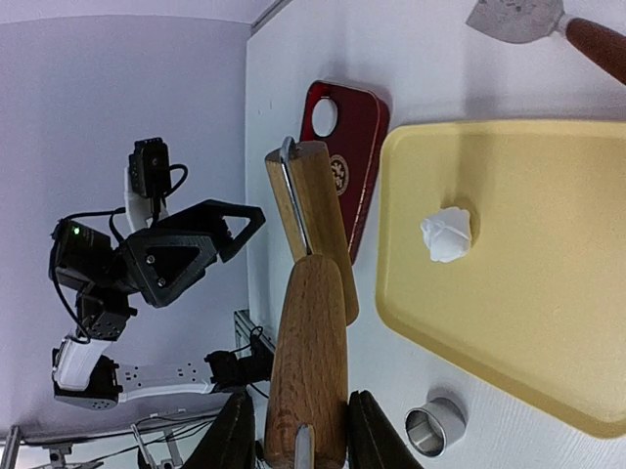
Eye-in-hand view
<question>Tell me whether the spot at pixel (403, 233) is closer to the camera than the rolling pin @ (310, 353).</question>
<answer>no</answer>
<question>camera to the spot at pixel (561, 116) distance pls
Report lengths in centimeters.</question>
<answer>Somewhere near 18.7 cm.</answer>
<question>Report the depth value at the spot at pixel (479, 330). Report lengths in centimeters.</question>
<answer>About 27.0 cm.</answer>
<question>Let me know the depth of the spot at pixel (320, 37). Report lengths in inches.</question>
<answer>It's about 17.9 in away.</answer>
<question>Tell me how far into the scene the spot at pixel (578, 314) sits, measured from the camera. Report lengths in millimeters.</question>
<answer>Looks like 186 mm.</answer>
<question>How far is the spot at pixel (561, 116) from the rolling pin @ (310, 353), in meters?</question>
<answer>0.239 m or so.</answer>
